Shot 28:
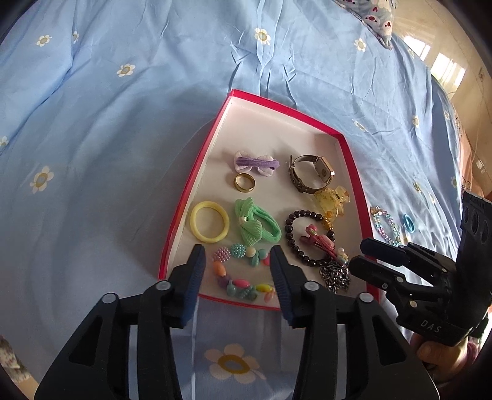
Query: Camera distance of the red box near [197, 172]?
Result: 174 mm
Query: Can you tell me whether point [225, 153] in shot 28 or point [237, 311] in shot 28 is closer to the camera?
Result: point [237, 311] in shot 28
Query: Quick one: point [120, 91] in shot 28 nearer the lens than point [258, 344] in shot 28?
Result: no
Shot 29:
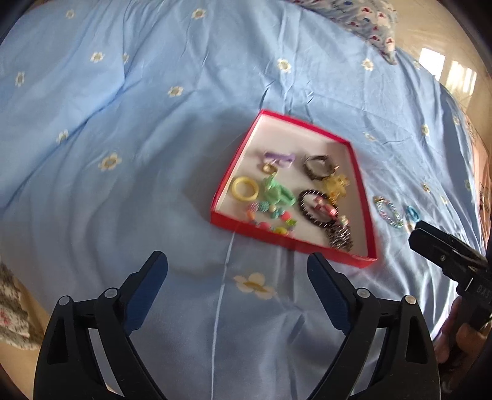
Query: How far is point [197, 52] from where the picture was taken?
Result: 435 mm
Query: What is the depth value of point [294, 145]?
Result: 341 mm
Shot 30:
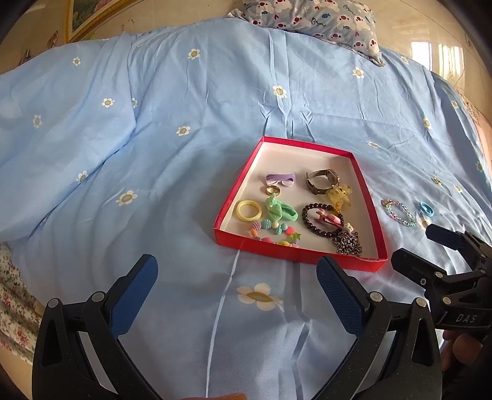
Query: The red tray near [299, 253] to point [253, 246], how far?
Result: 52 mm
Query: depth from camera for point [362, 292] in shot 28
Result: 162 mm
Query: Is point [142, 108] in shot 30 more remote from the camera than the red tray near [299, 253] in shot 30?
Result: yes
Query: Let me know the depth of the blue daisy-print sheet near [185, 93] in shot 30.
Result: 555 mm
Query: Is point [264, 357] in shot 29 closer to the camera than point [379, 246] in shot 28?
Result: yes
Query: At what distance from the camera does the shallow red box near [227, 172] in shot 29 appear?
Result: 230 mm
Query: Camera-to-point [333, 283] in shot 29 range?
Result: 76 mm
